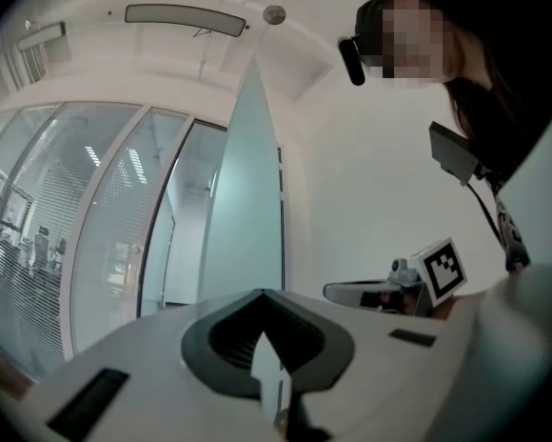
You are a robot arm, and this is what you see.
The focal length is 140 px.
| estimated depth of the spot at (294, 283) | 100.0 centimeters |
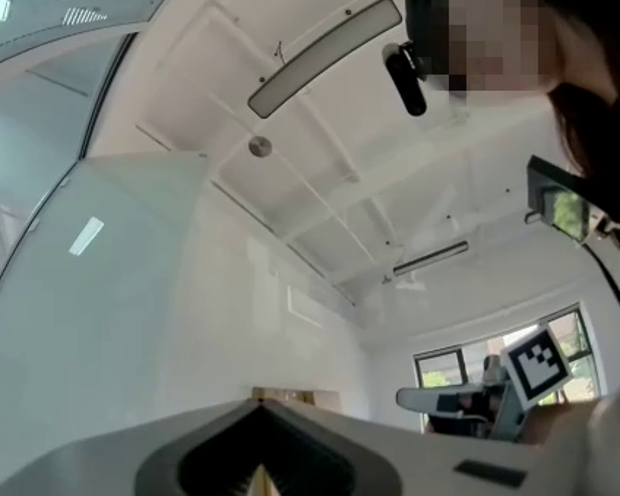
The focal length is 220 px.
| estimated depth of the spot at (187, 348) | 133.5 centimeters |
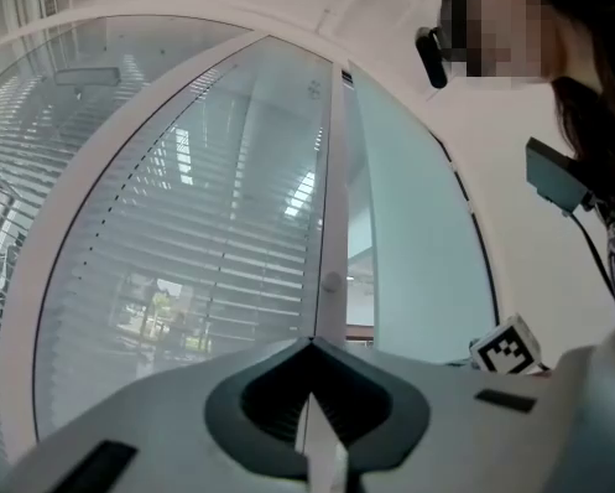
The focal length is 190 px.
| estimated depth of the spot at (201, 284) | 25.5 centimeters |
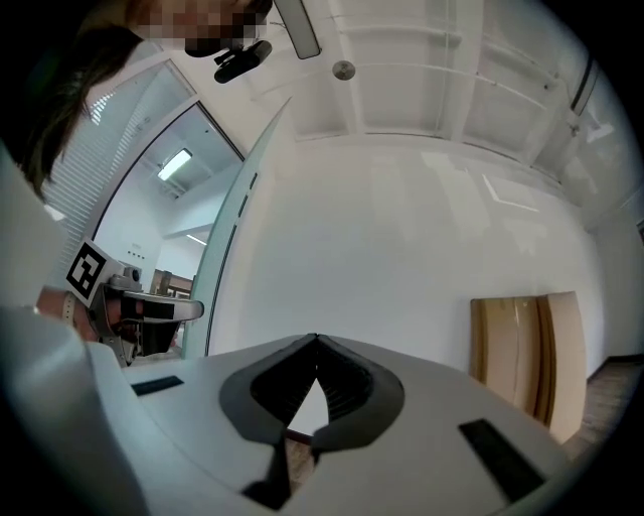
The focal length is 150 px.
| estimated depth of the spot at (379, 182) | 138.7 centimeters |
